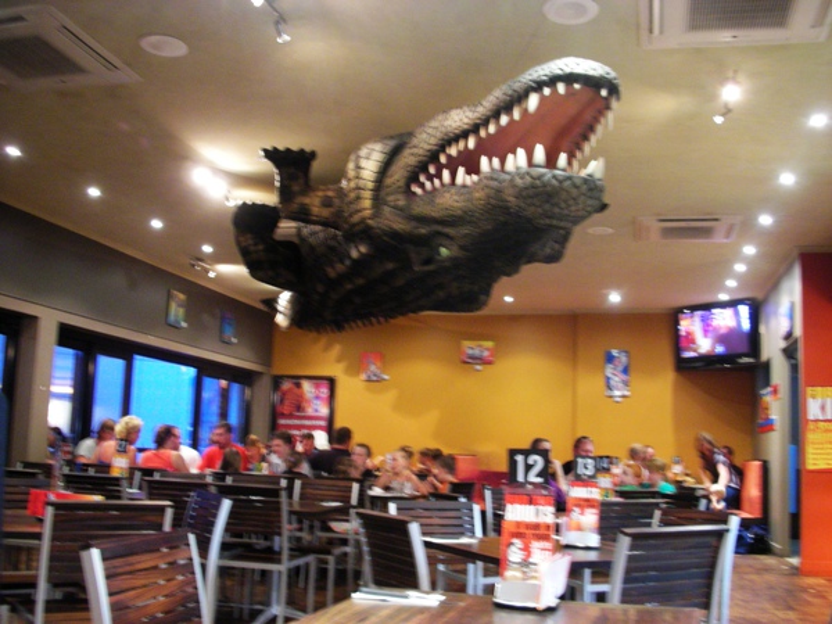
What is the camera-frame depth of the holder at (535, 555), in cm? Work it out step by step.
Edge pixels: (541, 486), (526, 609)
Real span parallel to the image plane ≈ 28.2 cm
Span in pixels = √((541 - 526)² + (609 - 486)²) = 124 px
Focal length ≈ 840 px
Depth = focal length × real span / span in pixels = 840 × 28.2 / 124 = 191.0 cm
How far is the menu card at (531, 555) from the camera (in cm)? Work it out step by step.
Edge pixels: (540, 485), (526, 609)
Real span parallel to the image plane ≈ 28.5 cm
Span in pixels = √((540 - 526)² + (609 - 485)²) = 125 px
Depth = focal length × real span / span in pixels = 840 × 28.5 / 125 = 191.5 cm
